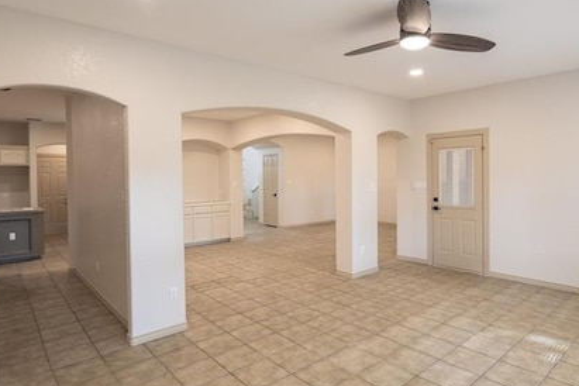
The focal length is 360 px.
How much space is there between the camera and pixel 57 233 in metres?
10.2

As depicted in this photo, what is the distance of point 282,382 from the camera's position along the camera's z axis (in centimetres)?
283

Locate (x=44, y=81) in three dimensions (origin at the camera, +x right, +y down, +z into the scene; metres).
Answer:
(-1.96, -0.91, 3.10)

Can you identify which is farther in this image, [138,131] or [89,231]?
[89,231]

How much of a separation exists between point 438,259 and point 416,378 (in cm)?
360

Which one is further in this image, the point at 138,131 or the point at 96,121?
the point at 96,121

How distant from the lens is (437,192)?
6024mm

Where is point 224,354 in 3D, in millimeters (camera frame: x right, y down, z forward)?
(-553, 1422, 3328)

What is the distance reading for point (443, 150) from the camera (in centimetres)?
592

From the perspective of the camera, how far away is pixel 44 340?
150 inches

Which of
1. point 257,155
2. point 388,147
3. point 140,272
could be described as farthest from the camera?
point 257,155

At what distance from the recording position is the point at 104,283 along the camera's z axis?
15.5ft

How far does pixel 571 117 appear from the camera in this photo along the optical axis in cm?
444

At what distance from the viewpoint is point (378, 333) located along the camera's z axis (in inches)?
142

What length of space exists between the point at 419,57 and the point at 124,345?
13.8 feet

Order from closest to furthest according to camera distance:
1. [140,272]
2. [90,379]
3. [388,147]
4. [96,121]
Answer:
[90,379] < [140,272] < [96,121] < [388,147]

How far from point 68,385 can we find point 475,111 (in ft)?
19.2

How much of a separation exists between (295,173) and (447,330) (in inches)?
315

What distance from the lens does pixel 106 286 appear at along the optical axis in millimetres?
4658

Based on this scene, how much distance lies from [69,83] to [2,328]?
8.97ft

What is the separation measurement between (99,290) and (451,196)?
17.5 feet

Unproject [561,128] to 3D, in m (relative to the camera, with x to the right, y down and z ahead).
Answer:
(3.65, -0.86, 4.55)

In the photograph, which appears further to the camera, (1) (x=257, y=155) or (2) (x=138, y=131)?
(1) (x=257, y=155)
